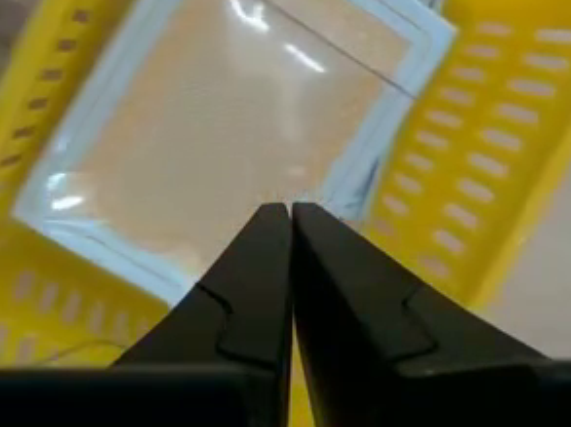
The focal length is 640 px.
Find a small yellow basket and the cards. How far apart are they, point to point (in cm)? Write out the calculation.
Small yellow basket: pixel (538, 38), depth: about 15.8 cm
Cards: pixel (205, 117), depth: about 14.4 cm
Difference across the image: about 8.5 cm
Depth difference = 15.8 - 14.4 = 1.4 cm
Total distance = sqrt(difference across the image^2 + depth difference^2) = sqrt(8.5^2 + 1.4^2) = 8.6 cm
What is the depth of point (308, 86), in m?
0.146
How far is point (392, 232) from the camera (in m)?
0.178
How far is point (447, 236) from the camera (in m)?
0.158
